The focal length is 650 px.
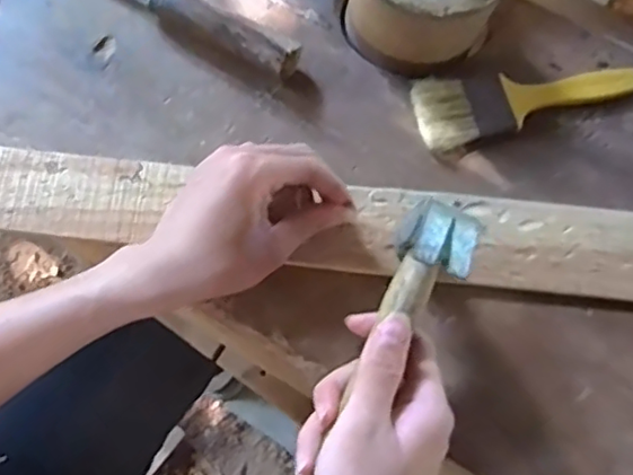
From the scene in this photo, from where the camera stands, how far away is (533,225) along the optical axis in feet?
1.534

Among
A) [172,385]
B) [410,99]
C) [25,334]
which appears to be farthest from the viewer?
[172,385]

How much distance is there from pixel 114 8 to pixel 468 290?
1.122ft

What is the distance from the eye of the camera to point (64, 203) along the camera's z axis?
1.415ft

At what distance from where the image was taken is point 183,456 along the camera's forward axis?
110.0cm

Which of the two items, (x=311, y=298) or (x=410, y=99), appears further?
(x=410, y=99)

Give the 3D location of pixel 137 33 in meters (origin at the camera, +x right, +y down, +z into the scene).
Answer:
(-0.143, -0.163, 0.490)

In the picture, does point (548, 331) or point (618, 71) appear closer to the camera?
point (548, 331)

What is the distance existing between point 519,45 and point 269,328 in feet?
0.953

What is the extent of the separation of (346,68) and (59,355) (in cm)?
29.7

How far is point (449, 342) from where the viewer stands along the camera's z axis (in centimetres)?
44.1

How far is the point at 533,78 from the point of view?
0.513m

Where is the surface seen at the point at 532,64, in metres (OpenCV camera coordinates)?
(0.159, -0.132, 0.516)

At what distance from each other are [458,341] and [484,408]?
0.043 metres

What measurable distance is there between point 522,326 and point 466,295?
0.040 m

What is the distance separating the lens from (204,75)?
0.482m

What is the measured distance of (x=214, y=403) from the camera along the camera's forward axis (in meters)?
1.127

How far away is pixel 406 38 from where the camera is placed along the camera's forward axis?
459 millimetres

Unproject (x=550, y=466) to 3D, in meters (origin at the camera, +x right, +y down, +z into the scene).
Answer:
(0.135, 0.136, 0.426)

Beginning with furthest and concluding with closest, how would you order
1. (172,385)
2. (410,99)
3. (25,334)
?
(172,385) > (410,99) > (25,334)

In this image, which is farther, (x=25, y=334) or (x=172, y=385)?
(x=172, y=385)

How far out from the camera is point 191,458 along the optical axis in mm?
1100

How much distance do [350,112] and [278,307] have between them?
15.8cm
